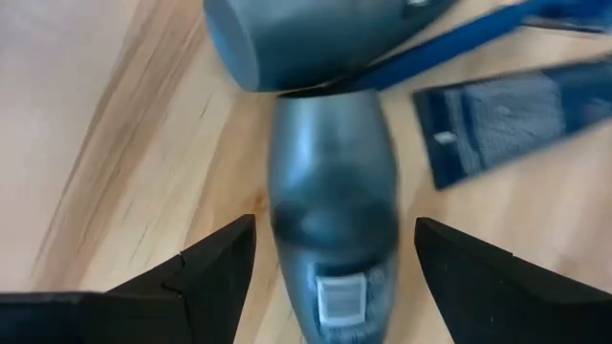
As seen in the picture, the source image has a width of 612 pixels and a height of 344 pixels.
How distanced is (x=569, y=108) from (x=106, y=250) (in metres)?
0.200

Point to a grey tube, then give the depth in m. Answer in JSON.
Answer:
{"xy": [329, 215], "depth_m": 0.103}

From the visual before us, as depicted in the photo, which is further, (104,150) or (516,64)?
(516,64)

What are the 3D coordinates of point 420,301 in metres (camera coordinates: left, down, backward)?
(-0.055, 0.062, -0.151)

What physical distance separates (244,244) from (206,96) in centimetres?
6.4

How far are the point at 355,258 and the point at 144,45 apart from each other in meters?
0.111

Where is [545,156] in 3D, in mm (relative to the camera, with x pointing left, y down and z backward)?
(-125, -10, -162)

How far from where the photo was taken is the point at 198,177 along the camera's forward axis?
124 mm

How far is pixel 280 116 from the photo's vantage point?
4.02 inches

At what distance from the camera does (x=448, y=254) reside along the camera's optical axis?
85 millimetres

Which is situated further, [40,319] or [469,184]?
[469,184]

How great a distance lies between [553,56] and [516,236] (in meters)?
0.096

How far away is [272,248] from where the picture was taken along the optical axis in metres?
0.132

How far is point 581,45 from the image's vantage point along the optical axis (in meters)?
0.163

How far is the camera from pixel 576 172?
0.551 feet

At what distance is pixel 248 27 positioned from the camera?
89 millimetres

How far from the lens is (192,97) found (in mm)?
121

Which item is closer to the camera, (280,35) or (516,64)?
(280,35)
